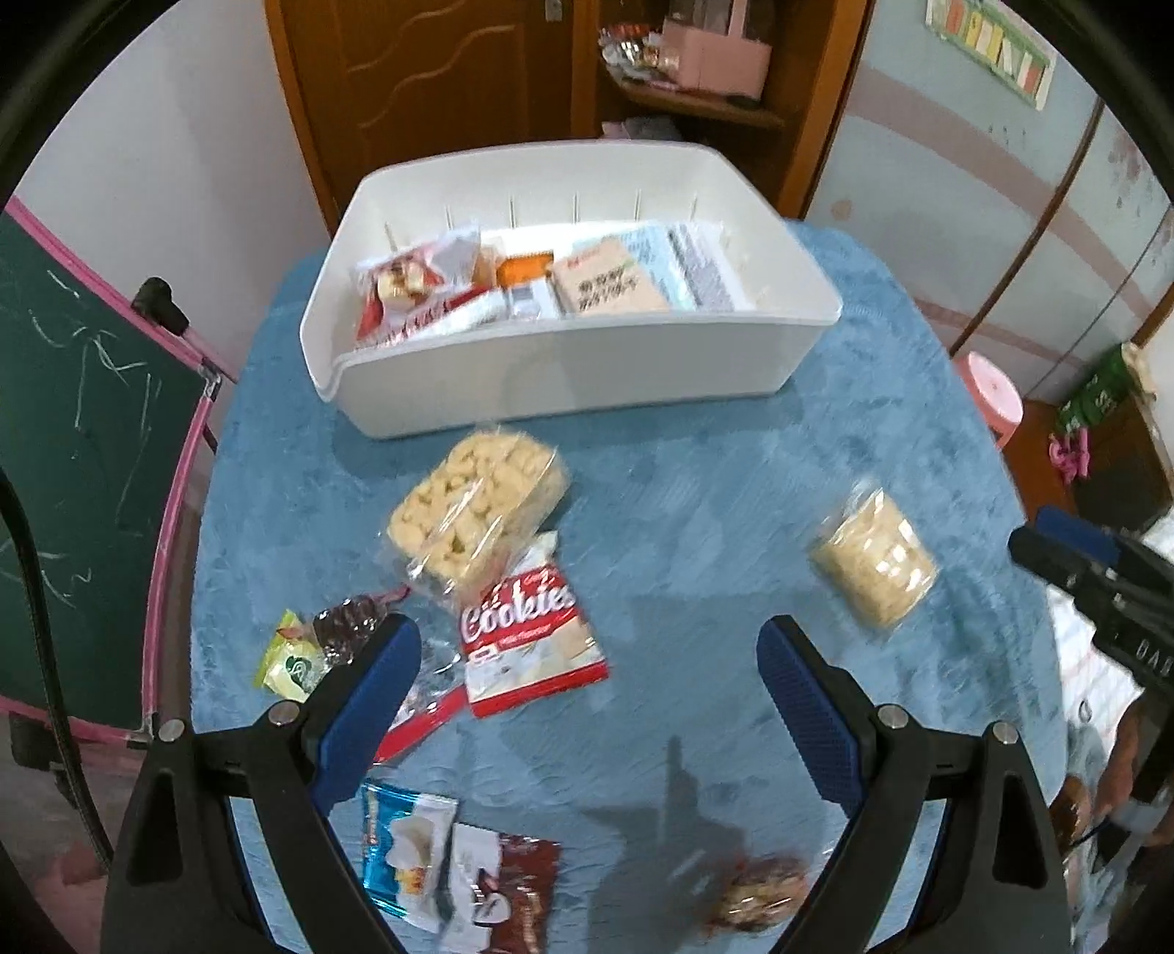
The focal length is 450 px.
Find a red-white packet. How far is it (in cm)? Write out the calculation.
Pixel: (527, 643)
Opposite edges: (461, 641), (577, 605)
Span in pixels = √((577 - 461)² + (641 - 605)²) = 121 px
Real span ≈ 5.9 cm
Depth = focal length · real span / span in pixels = 450 · 5.9 / 121 = 21.9 cm
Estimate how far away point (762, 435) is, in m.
0.276
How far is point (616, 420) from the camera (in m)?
0.276
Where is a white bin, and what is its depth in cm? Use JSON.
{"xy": [511, 369], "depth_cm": 22.4}
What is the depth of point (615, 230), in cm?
36.8
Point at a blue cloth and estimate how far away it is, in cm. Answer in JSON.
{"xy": [662, 773], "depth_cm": 19.1}
